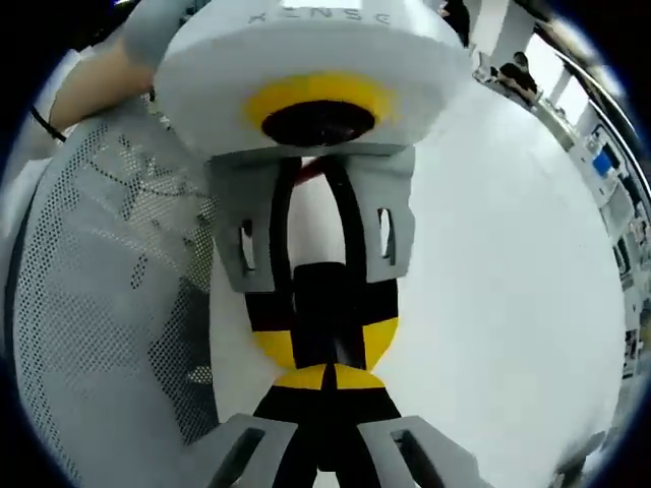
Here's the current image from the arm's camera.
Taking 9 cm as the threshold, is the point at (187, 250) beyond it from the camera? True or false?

True.

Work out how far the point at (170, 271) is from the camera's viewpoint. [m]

About 0.177 m.

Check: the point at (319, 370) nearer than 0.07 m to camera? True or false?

False.

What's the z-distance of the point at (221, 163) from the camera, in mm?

About 71 mm.

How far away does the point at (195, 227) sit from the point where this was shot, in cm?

About 19.6 cm.

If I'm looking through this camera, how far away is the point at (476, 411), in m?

About 0.115 m.

